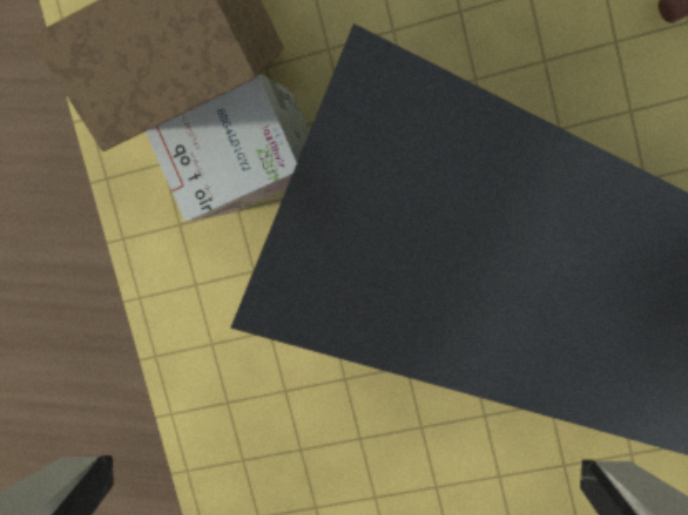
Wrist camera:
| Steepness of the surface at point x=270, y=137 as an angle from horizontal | 0 degrees |
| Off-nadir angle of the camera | 12 degrees |
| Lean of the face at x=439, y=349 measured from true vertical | 64 degrees |
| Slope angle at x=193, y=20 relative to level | 19 degrees |
